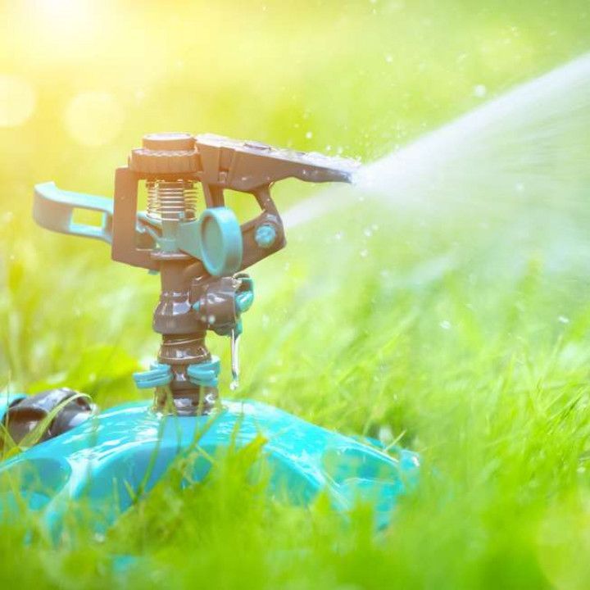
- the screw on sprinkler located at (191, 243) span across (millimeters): 126
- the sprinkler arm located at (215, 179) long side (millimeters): 143
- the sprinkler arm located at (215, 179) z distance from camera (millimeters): 754
